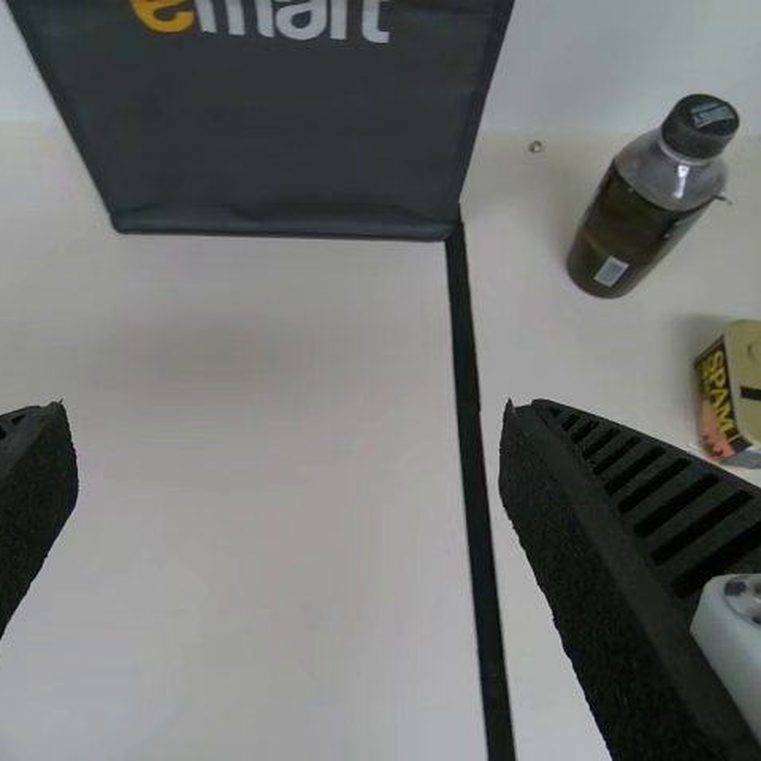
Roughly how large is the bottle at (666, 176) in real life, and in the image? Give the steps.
Physical size ≈ 16.2 cm
Opposite edges: (574, 280), (730, 106)
Size in pixels = √((730 − 574)² + (280 − 106)²) = 234 px
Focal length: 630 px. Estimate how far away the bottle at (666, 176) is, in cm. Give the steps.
Depth = focal length × physical size / size in pixels = 630 × 16.2 / 234 = 43.6 cm
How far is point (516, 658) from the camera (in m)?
0.396
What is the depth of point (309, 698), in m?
0.386
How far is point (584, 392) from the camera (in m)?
0.479
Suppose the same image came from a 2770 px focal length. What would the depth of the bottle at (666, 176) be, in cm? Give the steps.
Depth = focal length × physical size / size in pixels = 2770 × 16.2 / 234 = 191.8 cm
